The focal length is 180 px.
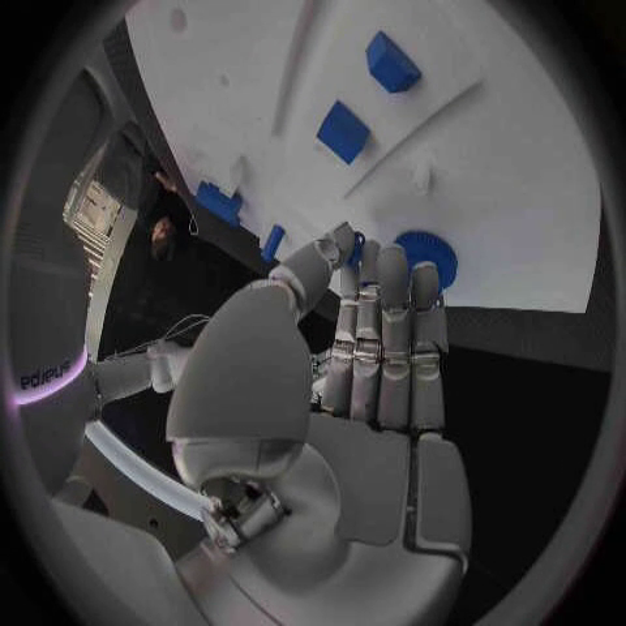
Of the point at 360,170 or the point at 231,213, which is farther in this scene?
the point at 231,213

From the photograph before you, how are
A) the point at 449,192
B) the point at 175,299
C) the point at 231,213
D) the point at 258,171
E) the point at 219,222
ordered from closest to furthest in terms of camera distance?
1. the point at 449,192
2. the point at 258,171
3. the point at 231,213
4. the point at 219,222
5. the point at 175,299

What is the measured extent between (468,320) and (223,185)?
0.332m

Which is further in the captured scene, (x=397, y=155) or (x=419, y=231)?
(x=419, y=231)

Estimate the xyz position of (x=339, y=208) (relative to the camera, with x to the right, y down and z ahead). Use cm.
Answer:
(2.1, -7.8, 15.0)

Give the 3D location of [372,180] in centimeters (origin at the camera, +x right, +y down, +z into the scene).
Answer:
(4.0, -7.6, 10.9)

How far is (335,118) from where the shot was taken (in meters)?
0.063

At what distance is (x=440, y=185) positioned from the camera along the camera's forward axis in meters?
0.083

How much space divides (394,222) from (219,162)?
0.179 meters

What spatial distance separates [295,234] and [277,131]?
0.410 feet

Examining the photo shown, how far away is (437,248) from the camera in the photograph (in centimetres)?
11.5

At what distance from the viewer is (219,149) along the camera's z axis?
128mm

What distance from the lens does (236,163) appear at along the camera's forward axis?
5.46 inches

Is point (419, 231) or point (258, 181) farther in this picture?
point (258, 181)

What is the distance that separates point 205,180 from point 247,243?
0.269 metres

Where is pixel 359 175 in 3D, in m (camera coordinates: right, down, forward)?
(0.028, -0.074, 0.102)

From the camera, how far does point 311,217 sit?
0.180 m

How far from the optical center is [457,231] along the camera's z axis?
0.101 meters

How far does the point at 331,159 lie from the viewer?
0.101 m

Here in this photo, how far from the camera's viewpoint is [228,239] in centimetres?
46.9

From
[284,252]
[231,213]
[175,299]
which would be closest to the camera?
[231,213]

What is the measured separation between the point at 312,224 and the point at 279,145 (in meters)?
0.086
